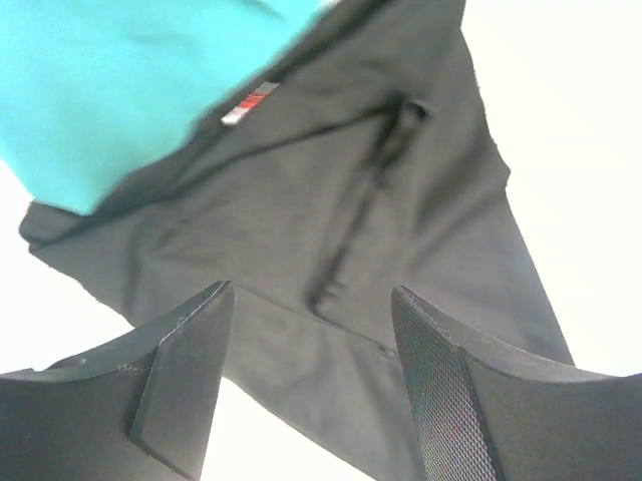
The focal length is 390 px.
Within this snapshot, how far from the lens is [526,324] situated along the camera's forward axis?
291 mm

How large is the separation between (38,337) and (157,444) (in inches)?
7.43

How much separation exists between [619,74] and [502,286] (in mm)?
148

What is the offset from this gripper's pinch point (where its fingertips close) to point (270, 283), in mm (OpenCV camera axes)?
(-25, 6, 91)

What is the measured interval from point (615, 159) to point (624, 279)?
0.106 m

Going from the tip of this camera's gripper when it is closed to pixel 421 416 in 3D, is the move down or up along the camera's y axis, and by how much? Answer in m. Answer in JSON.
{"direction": "down", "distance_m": 0.029}

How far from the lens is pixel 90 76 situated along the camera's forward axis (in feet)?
0.481

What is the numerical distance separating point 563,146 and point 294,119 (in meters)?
0.173

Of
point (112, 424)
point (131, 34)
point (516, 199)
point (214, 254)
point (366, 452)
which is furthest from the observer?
point (366, 452)

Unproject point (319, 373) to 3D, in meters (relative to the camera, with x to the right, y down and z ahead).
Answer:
(0.004, 0.091, 0.277)

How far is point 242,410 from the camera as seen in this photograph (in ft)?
0.905

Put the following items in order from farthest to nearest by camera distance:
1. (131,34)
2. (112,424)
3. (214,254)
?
1. (214,254)
2. (131,34)
3. (112,424)

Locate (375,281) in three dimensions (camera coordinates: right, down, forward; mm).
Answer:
(41, 24, 256)

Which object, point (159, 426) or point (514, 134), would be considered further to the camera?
point (514, 134)

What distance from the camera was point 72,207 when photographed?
0.155 metres

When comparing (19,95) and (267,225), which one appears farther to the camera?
(267,225)

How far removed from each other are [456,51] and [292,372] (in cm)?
22.2

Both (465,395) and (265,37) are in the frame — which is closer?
(465,395)

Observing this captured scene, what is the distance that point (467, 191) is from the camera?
0.801ft

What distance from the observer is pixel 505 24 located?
8.21 inches

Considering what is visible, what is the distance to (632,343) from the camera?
0.341 meters

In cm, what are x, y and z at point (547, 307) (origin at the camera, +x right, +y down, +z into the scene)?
(17.8, 4.8, 29.7)

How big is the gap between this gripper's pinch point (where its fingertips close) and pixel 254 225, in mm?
85

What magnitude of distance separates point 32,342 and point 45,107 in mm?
144

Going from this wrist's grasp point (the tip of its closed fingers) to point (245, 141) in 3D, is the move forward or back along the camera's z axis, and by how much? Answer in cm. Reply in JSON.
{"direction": "forward", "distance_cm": 5.5}

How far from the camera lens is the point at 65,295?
0.708 feet

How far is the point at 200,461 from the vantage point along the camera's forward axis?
0.109m
